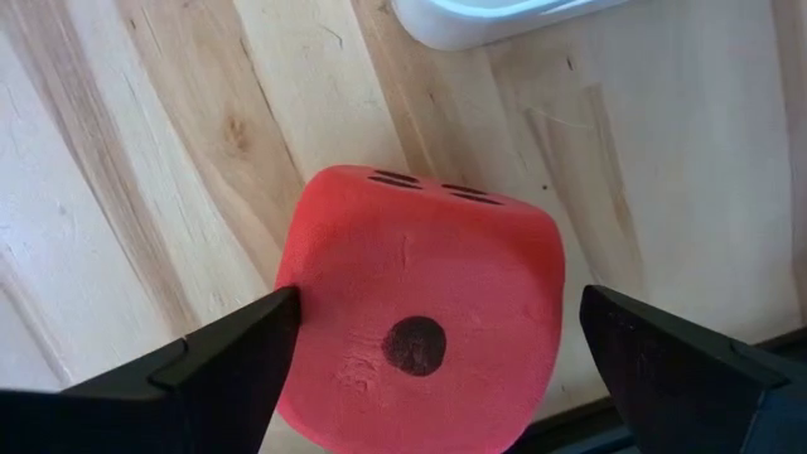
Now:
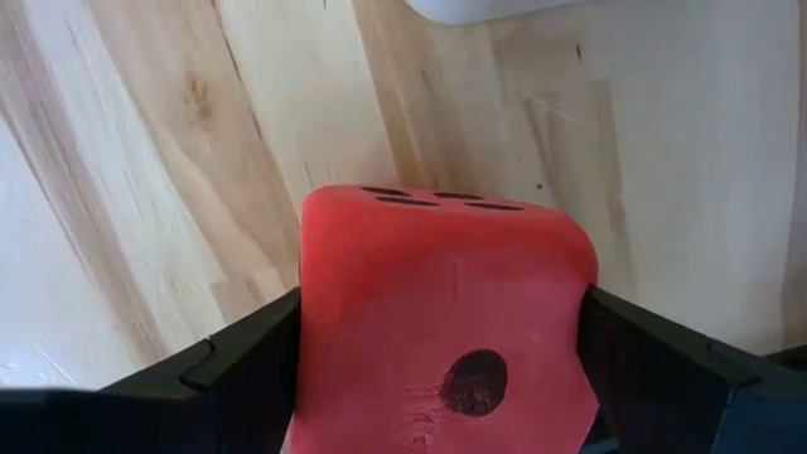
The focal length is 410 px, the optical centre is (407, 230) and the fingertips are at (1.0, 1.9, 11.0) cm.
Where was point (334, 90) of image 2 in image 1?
[354, 116]
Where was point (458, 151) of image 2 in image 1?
[466, 158]
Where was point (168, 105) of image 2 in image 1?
[212, 143]
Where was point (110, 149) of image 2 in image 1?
[166, 185]
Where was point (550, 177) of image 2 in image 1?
[554, 178]
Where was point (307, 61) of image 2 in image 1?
[329, 95]
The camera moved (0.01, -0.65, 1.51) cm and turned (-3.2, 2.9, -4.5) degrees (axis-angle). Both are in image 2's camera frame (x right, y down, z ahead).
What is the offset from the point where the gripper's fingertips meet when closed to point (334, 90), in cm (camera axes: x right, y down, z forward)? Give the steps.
In image 1: (354, 116)
Lens distortion: small
Without the rotation = (354, 116) rotated by (3.2, -2.9, 4.5) degrees = (342, 85)
Shift in x = 342 - 334 = 8 px, too small to triangulate
Estimated depth ≈ 13.8 cm
Right of the camera = (x - centre x) × depth / focal length = (334 - 407) × 13.8 / 410 = -2.5 cm
Down from the camera = (y - centre y) × depth / focal length = (90 - 230) × 13.8 / 410 = -4.7 cm
Offset = (right, down, depth) - fingertips = (-2.5, -4.7, 13.8) - (1.0, 1.9, 11.0) = (-3.5, -6.6, 2.8) cm
Would closing now pinch that exact spot? no
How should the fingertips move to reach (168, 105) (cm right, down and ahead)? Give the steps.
In image 1: (212, 143)
Lens distortion: small
Without the rotation = (212, 143) rotated by (3.2, -2.9, 4.5) degrees = (192, 100)
Shift in x = 192 - 168 = 24 px
Pixels from centre = 192 - 407 = -215 px
Depth = (focal length × move right - pixels from centre × move ahead) / shift = (410 × 0.01 - (-215) × 1.51) / 24 = (4.1 - (-324.65)) / 24 = 328.75 / 24 = 13.7 cm
Right of the camera = (x - centre x) × depth / focal length = (168 - 407) × 13.7 / 410 = -8.0 cm
Down from the camera = (y - centre y) × depth / focal length = (105 - 230) × 13.7 / 410 = -4.2 cm
Offset = (right, down, depth) - fingertips = (-8.0, -4.2, 13.7) - (1.0, 1.9, 11.0) = (-9.0, -6.1, 2.7) cm
Would closing now pinch that exact spot? no
